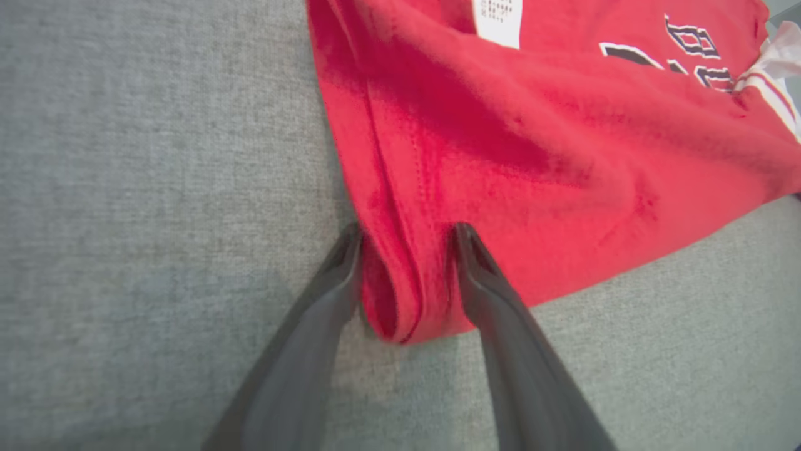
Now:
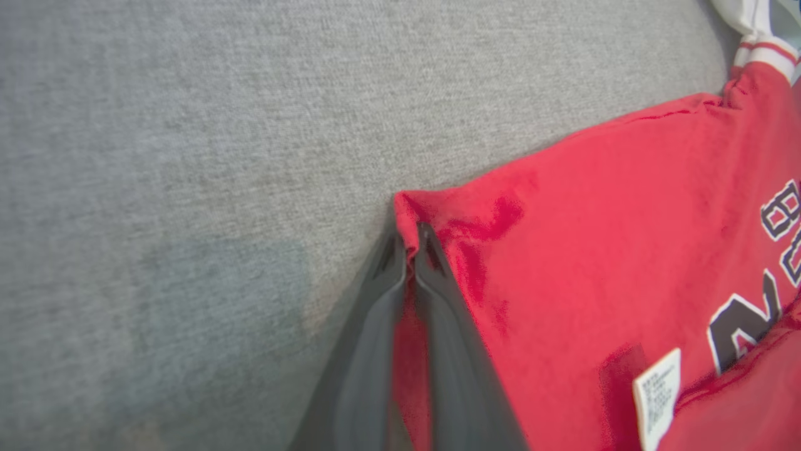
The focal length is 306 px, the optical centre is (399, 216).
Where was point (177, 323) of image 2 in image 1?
[260, 63]
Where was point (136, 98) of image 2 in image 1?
out of view
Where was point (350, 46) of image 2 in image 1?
out of view
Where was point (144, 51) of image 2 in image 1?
out of view
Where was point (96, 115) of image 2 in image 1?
out of view
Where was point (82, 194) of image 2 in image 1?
out of view
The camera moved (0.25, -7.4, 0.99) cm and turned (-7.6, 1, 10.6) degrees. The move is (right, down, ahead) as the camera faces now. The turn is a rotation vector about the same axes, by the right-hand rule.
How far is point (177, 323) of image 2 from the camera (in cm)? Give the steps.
Match in image 1: (260, 63)
Lens distortion: small
Without the rotation = (260, 63) rotated by (7.6, -1, -10.6) degrees = (211, 39)
Disparity in y = 39 - 323 = -284 px
Pixels from centre = 39 - 216 = -177 px
Depth = (focal length * move down - pixels from centre * move ahead) / disparity = (306 * (-7.4) - (-177) * 0.99) / (-284) = (-2264.4 - (-175.23)) / (-284) = -2089.17 / (-284) = 7.4 cm
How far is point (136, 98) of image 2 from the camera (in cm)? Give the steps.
Match in image 1: out of view, so can't triangulate
Depth: about 7.5 cm
